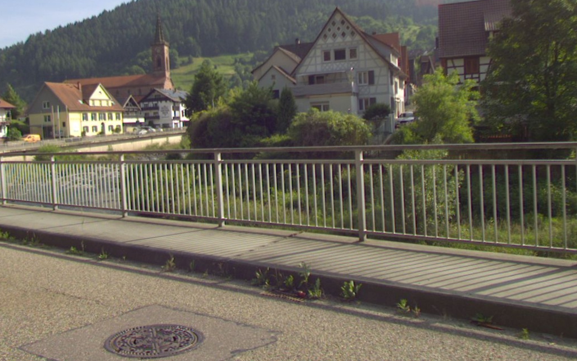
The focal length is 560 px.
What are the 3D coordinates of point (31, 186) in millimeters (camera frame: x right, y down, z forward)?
(-5704, 141, 11921)

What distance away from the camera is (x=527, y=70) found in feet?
109

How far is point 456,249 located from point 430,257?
66.3 inches

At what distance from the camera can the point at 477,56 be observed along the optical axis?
55.7 m

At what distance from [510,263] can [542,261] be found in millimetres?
1629

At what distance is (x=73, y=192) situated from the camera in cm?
1072

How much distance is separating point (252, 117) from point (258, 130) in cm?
302

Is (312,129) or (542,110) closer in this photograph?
(542,110)

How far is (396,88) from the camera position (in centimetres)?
6461

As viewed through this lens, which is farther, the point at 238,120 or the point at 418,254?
the point at 238,120

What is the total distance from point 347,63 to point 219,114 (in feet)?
46.3

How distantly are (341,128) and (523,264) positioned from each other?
20.9m

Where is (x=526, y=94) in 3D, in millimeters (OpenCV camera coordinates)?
(14731, -5252, 36849)

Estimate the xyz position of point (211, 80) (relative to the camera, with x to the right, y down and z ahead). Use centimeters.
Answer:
(-974, -1227, 6945)

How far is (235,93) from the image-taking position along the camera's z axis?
187ft

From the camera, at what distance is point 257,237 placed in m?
32.4

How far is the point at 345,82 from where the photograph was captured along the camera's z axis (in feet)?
178

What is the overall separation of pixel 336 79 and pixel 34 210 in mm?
50133

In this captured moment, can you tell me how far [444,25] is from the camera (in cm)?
5862

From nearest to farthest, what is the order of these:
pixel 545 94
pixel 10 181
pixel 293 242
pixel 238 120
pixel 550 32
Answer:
1. pixel 10 181
2. pixel 293 242
3. pixel 550 32
4. pixel 545 94
5. pixel 238 120

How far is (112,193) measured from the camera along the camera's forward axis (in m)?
10.1

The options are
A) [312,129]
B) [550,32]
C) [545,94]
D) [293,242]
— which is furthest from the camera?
[312,129]

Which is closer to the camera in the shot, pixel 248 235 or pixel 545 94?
pixel 248 235
